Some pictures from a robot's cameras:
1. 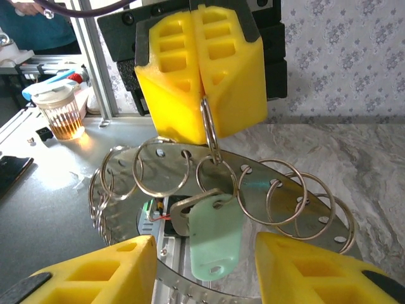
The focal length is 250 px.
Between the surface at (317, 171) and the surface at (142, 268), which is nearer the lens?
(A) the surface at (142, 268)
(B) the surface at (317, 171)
(A)
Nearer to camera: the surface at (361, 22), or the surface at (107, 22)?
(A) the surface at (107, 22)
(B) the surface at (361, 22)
(A)
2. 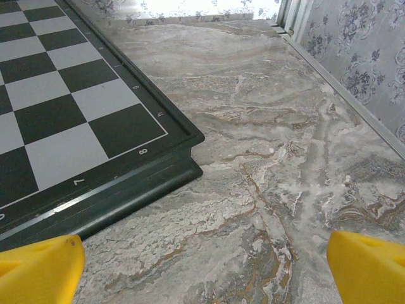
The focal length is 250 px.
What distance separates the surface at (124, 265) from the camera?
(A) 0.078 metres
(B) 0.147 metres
(B)
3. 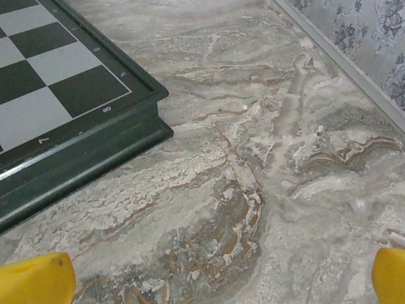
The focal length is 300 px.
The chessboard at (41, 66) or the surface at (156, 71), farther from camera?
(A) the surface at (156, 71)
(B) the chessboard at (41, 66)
(A)
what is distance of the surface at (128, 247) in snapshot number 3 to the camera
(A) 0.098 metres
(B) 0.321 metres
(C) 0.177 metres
(C)
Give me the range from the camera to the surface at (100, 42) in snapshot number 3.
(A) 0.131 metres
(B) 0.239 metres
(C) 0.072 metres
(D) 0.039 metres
(B)
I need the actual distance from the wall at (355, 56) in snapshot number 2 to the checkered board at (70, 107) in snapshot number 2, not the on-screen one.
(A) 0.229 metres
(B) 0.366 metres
(B)
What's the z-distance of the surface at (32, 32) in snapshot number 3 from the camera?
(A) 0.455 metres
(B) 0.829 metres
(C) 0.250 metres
(C)
